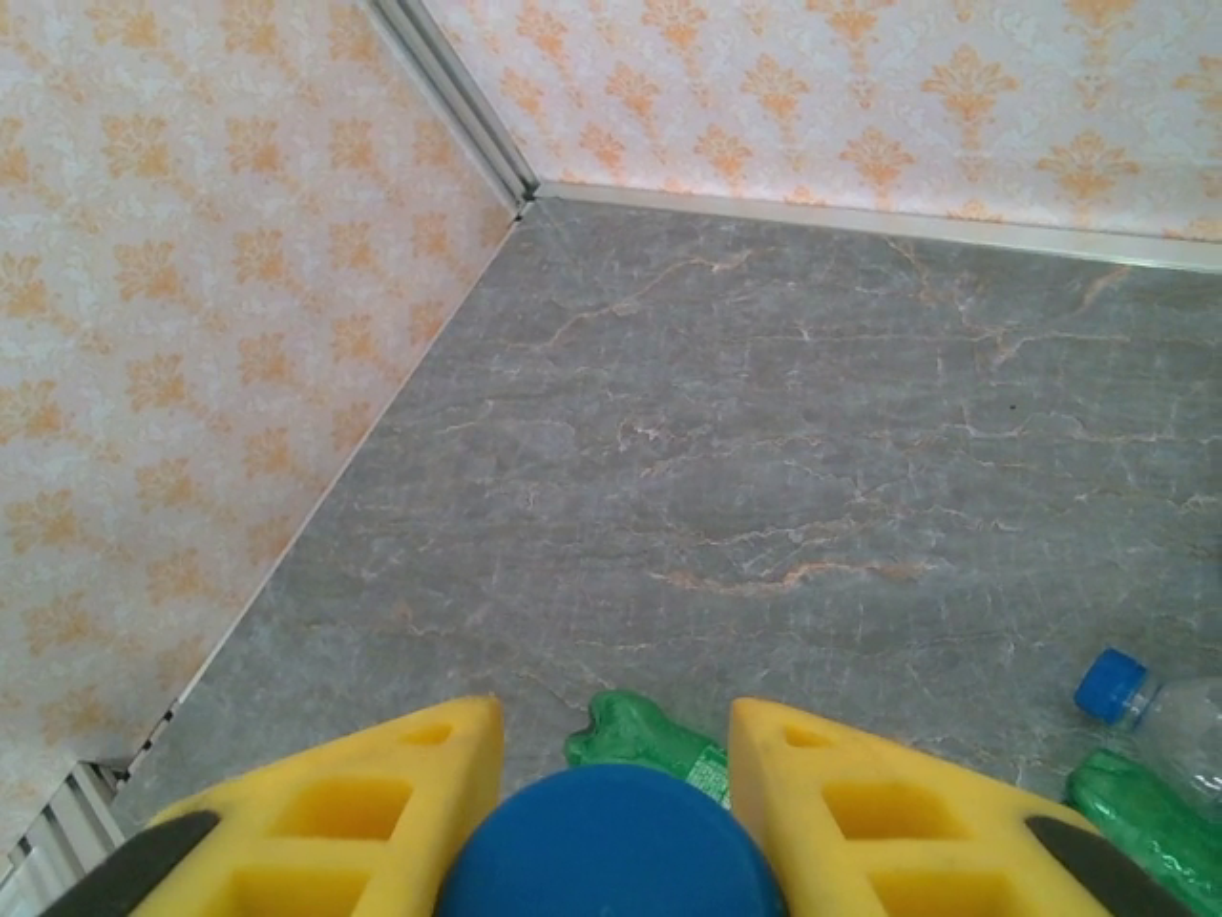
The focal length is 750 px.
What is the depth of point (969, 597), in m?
0.420
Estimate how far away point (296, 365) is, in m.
0.733
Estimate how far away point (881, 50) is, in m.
0.493
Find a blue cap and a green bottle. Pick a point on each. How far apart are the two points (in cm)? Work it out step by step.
Blue cap: at (1110, 682), depth ≈ 33.6 cm
Green bottle: at (631, 730), depth ≈ 40.3 cm
Offset across the image ≈ 22.2 cm
Depth offset = 40.3 - 33.6 = 6.7 cm
Total distance = sqrt(offset across the image^2 + depth offset^2) = sqrt(22.2^2 + 6.7^2) = 23.2 cm
